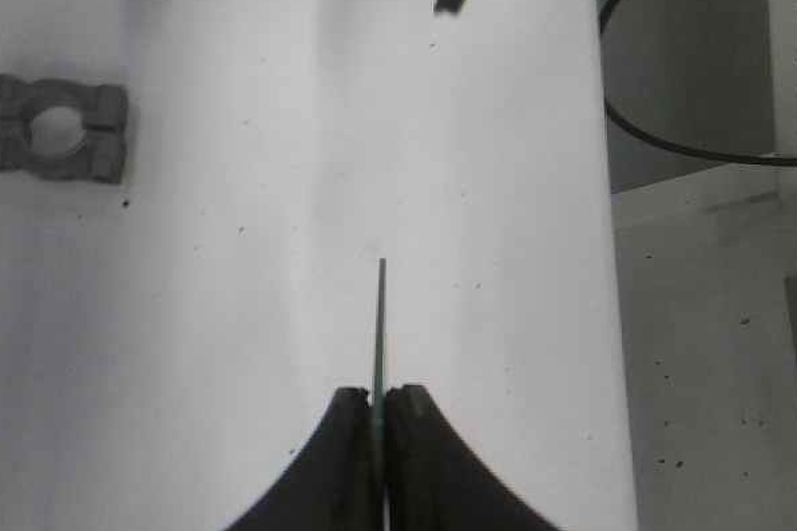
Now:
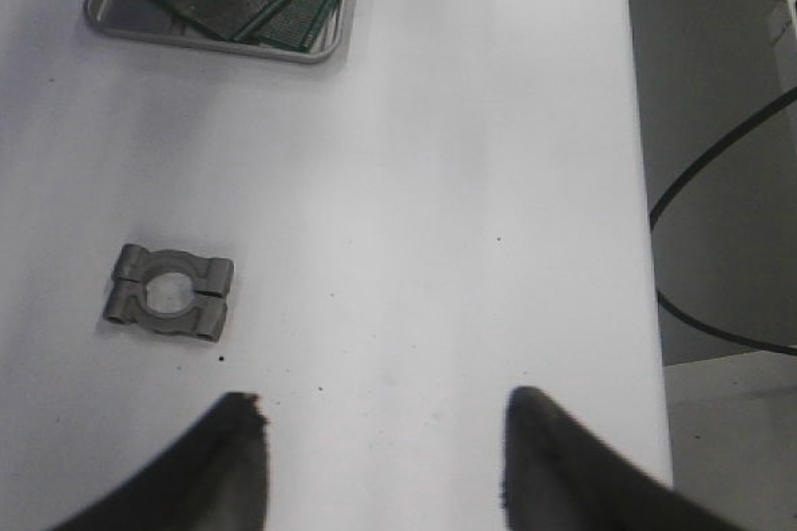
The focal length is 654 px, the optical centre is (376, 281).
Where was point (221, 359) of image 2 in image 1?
[125, 204]
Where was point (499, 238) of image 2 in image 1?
[435, 47]
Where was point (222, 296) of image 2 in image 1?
[117, 130]
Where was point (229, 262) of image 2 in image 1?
[121, 90]
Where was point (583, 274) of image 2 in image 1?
[529, 83]
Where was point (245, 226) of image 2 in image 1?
[137, 47]
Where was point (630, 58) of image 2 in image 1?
out of view
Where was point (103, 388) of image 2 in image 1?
out of view
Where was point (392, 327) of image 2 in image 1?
[318, 156]
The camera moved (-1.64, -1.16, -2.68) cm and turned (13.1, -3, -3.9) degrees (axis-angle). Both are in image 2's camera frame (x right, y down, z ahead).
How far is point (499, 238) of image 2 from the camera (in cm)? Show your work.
Same point in image 1: (435, 47)
Lens distortion: small
Corrected for the turn = (435, 47) rotated by (-13.1, 3, 3.9) degrees = (476, 210)
Disparity in y = 210 − 238 = -28 px
Pixels from centre = 210 − 281 = -71 px
Depth = (focal length × move down − pixels from centre × move ahead) / disparity = (654 × (-1.16) − (-71) × (-2.68)) / (-28) = (-758.64 − 190.28) / (-28) = -948.92 / (-28) = 33.9 cm
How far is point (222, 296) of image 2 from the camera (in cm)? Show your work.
Same point in image 1: (117, 130)
Lens distortion: small
Corrected for the turn = (117, 130) rotated by (-13.1, 3, 3.9) degrees = (168, 268)
Disparity in x = 168 − 222 = -54 px
Pixels from centre = 168 − 376 = -208 px
Depth = (focal length × move right − pixels from centre × move ahead) / disparity = (654 × (-1.64) − (-208) × (-2.68)) / (-54) = (-1072.56 − 557.44) / (-54) = -1630 / (-54) = 30.2 cm
